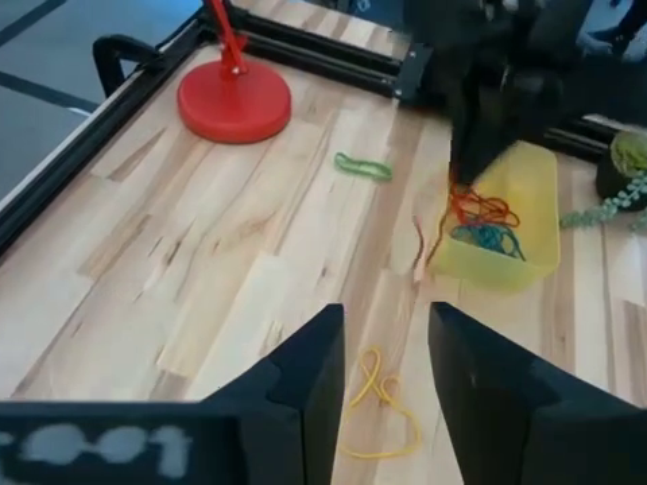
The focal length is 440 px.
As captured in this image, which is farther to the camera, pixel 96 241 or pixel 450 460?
pixel 96 241

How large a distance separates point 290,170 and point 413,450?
0.35 metres

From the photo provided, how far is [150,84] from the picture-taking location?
1.966 ft

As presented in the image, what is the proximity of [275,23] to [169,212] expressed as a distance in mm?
388

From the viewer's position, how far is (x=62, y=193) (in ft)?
1.62

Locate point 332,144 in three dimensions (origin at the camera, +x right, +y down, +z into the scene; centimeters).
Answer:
(1.3, -13.1, 58.7)

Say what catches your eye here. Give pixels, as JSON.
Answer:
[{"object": "yellow band", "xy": [378, 391]}]

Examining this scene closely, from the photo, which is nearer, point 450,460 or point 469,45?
point 469,45

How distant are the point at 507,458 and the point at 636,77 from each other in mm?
196

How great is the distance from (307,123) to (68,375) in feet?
1.33

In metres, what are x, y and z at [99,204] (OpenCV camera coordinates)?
(-0.244, -0.042, 0.492)

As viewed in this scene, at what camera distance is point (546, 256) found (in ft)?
1.49

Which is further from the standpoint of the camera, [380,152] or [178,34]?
[178,34]

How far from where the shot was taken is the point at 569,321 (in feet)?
1.53

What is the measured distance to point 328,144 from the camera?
58.6 cm

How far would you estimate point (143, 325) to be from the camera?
41.8 centimetres

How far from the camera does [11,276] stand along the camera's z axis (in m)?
0.43

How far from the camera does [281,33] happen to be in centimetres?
69.4
